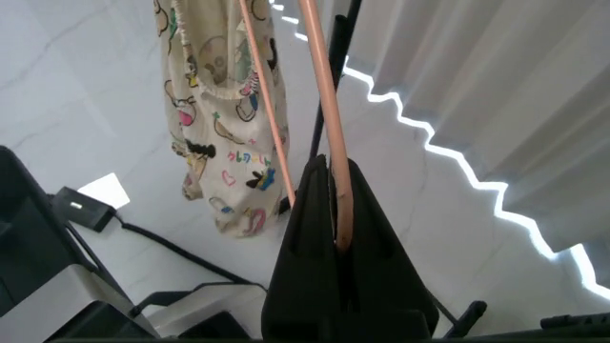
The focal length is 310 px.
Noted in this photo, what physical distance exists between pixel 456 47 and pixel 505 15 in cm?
19.8

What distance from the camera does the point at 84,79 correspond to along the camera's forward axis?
148.8 cm

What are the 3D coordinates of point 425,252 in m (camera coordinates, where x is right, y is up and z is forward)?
(0.464, -0.309, 1.161)

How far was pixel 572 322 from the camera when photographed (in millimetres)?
590

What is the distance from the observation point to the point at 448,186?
1292mm

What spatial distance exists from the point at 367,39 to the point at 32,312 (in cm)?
142.8

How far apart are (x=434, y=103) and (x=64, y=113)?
161.4cm

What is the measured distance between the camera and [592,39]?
749 mm

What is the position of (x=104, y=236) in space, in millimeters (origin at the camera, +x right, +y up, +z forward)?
(-726, -243, 1133)

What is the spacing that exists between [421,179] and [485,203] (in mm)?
268

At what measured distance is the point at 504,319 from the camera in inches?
41.56

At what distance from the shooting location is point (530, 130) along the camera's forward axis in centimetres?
100.0

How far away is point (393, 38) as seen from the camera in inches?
47.87

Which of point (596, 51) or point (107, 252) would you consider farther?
point (107, 252)

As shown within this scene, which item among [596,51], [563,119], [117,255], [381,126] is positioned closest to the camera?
[596,51]

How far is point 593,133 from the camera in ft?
2.83

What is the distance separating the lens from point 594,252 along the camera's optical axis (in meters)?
1.07

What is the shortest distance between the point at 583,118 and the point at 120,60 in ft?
6.19

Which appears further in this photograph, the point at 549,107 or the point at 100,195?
the point at 100,195

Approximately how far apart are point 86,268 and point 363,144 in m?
1.19

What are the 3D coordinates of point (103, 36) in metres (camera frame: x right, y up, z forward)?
(-1.049, 0.709, 1.628)

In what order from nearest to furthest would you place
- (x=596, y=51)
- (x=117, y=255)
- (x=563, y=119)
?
(x=596, y=51) → (x=563, y=119) → (x=117, y=255)

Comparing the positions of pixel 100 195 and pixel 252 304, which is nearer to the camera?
pixel 252 304
